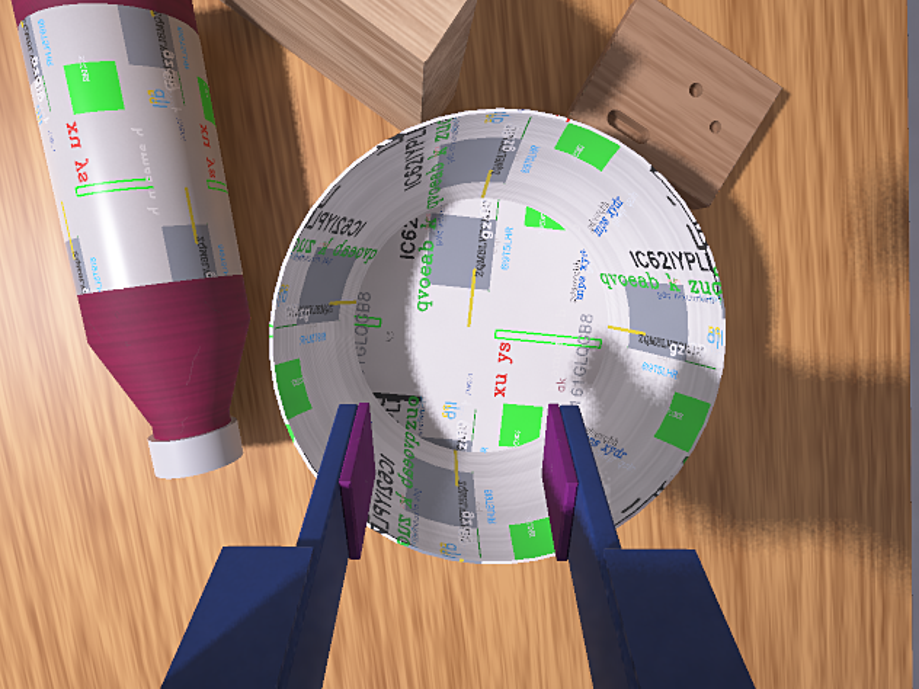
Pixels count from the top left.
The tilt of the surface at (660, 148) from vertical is 90°.
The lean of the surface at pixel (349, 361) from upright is 22°.
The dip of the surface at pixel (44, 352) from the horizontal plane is 0°.
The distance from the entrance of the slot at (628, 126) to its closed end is 0.7cm.
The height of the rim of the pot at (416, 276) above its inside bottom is 5.5cm.
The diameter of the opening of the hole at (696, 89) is 0.5cm.
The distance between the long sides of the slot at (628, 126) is 0.6cm.
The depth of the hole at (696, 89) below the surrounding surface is 0.5cm.
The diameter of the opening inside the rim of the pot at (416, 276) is 14.1cm.
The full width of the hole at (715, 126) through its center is 0.5cm.
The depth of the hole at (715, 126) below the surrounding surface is 0.3cm.
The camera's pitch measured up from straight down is 9°.
